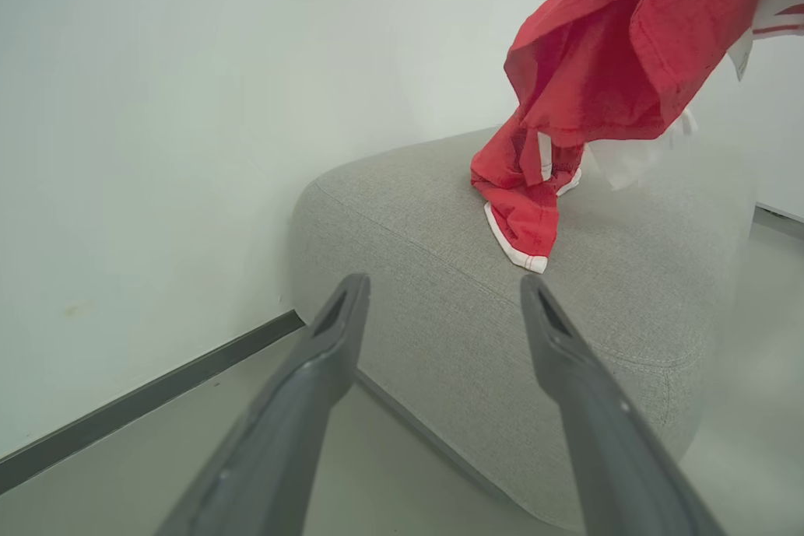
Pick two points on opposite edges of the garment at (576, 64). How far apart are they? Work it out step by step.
True span ≈ 15.2 cm
Edge pixels: (526, 20), (657, 136)
Span in the image = √((657 - 526)² + (136 - 20)²) = 175 px
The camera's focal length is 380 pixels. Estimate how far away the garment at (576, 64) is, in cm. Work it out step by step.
Depth = focal length × true span / span in the image = 380 × 15.2 / 175 = 33.0 cm
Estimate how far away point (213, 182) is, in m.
0.500
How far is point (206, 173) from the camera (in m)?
0.488
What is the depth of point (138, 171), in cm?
42.6
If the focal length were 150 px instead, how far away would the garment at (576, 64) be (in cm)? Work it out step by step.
Depth = focal length × true span / span in the image = 150 × 15.2 / 175 = 13.0 cm
